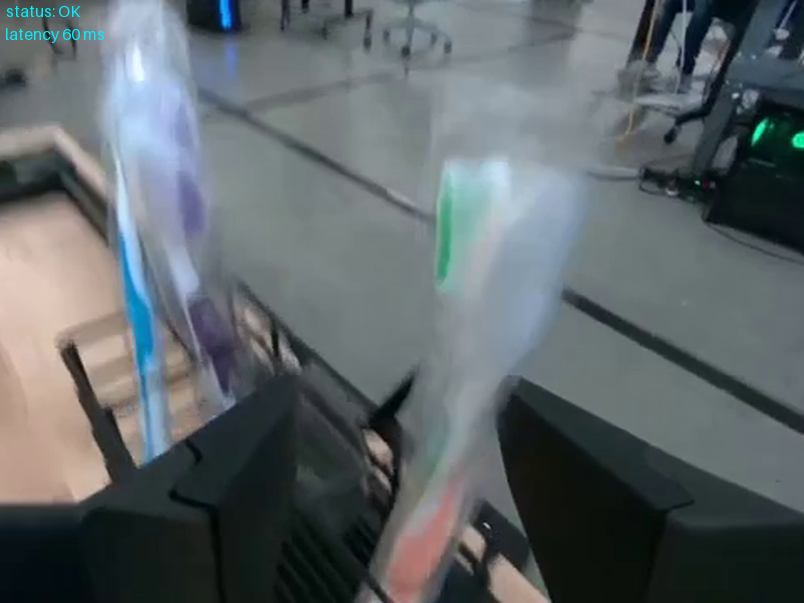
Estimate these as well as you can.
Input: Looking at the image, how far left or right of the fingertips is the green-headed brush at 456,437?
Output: For the green-headed brush at 456,437: 1.6 cm to the right.
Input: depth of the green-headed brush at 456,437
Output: Maybe 13.4 cm.
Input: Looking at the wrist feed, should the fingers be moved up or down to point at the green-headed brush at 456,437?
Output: Down, toward the green-headed brush at 456,437.
